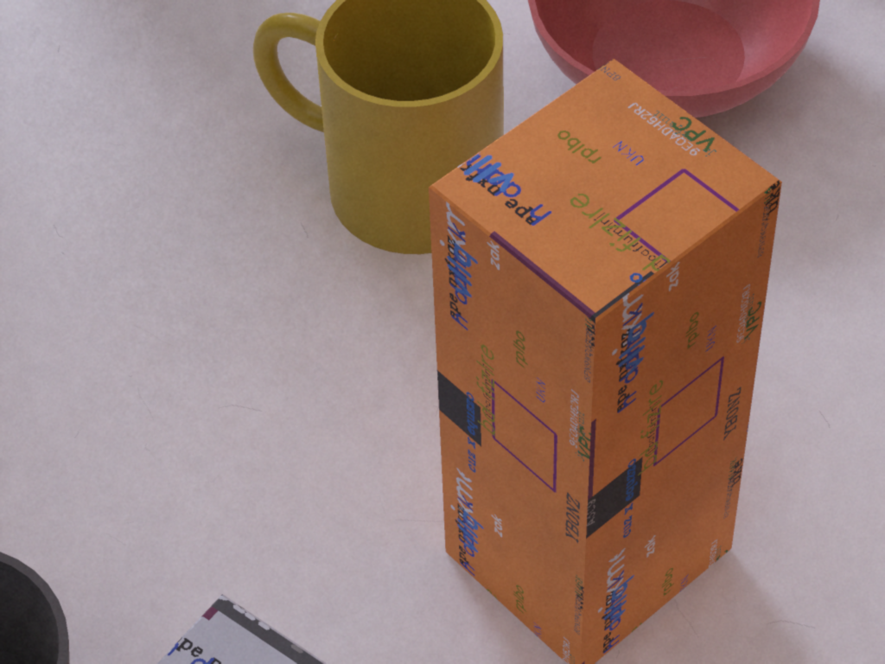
what depth is the mug located at (386,134) at
Report lengths in cm.

86.5 cm.

Distance of the box located at (597,355) from camera < 120 cm?

Yes.

Say the depth of the point at (626,444). Report lengths in cm.

70.6 cm.

What's the camera's distance to the point at (586,356) (cm)?

65.6 cm.

what depth is the point at (481,221) at
Report lengths in cm.

66.3 cm.

How far does the camera sit from the point at (371,244) (cm)?

92.2 cm.

Determine whether the point at (176,299) is located at a distance greater than 200 cm from the camera.

No.

